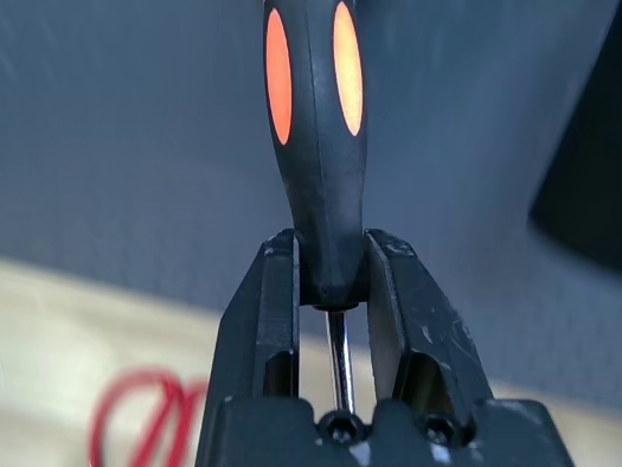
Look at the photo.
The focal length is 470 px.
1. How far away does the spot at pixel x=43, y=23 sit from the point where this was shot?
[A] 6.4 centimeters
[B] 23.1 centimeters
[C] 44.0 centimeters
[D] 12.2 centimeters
B
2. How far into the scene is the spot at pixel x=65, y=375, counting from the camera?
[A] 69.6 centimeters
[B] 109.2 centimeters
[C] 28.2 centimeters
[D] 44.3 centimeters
C
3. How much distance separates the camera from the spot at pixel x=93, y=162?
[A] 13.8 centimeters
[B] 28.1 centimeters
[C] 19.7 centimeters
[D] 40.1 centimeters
B
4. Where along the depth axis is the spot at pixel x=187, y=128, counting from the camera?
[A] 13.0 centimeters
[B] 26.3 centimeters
B
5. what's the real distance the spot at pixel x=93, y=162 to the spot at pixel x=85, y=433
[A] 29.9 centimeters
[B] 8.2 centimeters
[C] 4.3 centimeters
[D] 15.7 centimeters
D
